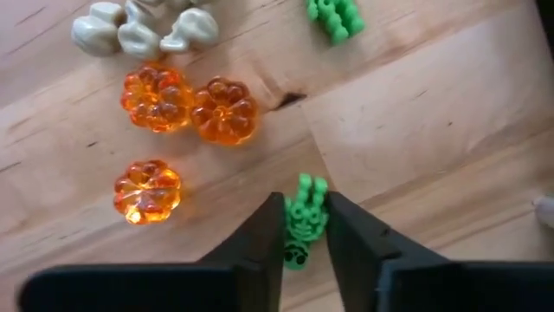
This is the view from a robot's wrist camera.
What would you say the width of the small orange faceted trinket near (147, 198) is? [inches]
0.9 inches.
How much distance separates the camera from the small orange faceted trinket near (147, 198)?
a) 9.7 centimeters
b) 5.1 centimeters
a)
